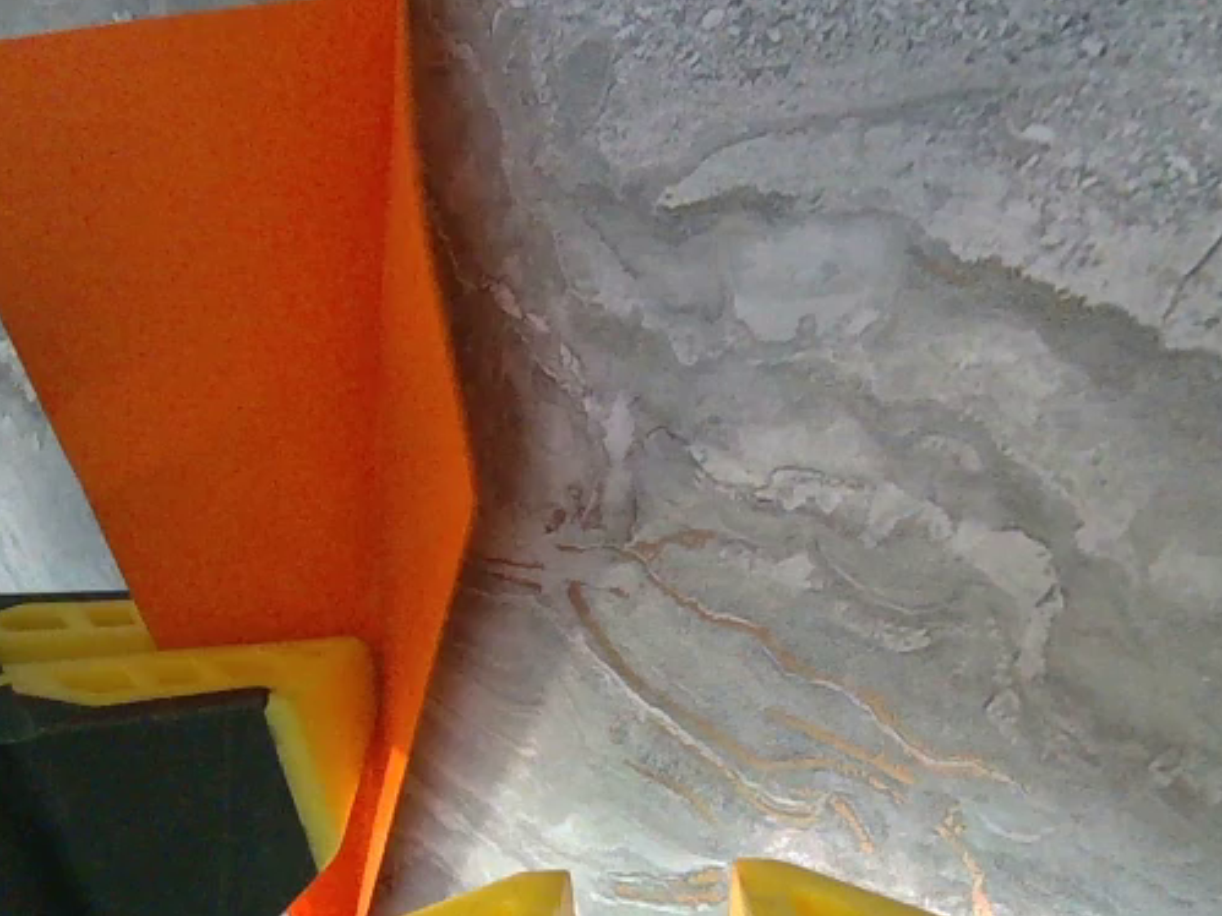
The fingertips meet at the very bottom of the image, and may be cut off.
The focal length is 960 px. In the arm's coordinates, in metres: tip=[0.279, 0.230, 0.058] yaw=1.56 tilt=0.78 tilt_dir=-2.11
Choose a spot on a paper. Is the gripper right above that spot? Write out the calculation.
Paper: pixel (224, 329)
Spot straight below the gripper: (862, 795)
Error right in the image ~ -0.096 m
Error up in the image ~ 0.068 m
Image right, in the arm's axes = (cos(yaw), sin(yaw)) = (cos(1.56), sin(1.56)) = (0.011, 1.000)
Image up, in the arm's axes = (-sin(yaw), cos(yaw)) = (-1.000, 0.011)
Move = error right * image right + error up * image up = -0.096 * (0.011, 1.000) + 0.068 * (-1.000, 0.011) = (-0.069, -0.095) m
Target = tip + move = (0.279, 0.230) + (-0.069, -0.095) = (0.210, 0.135) m
Distance to move = sqrt((-0.069)**2 + (-0.095)**2) = 0.117 m
Lined up (within 0.02 m)? 0.117 >= 0.02, so no
